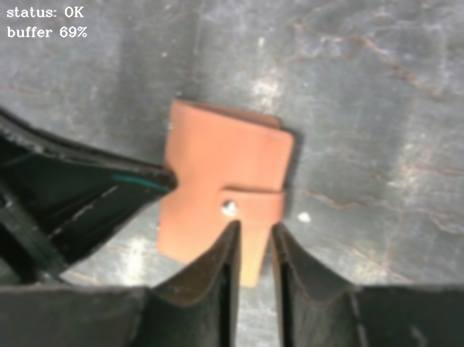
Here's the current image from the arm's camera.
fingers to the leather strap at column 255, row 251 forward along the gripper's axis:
1.7 centimetres
